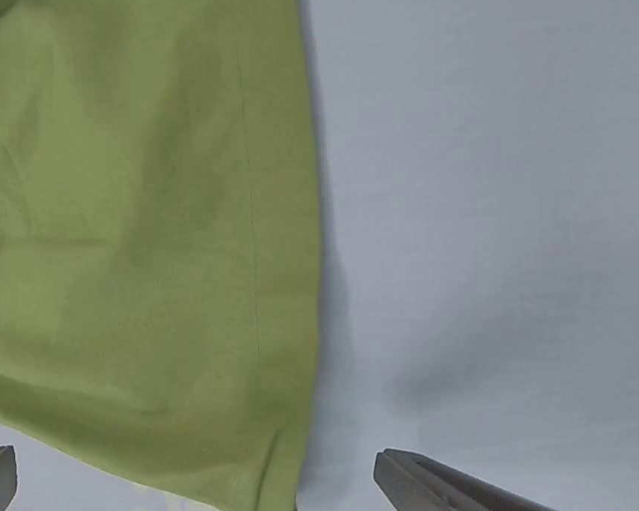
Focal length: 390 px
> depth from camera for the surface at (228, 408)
From the viewpoint of this photo, the surface at (228, 408) is 114 mm away.
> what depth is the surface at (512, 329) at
The surface at (512, 329) sits 100 mm from the camera.
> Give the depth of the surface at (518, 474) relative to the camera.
The range from the camera to the surface at (518, 474) is 98 mm.
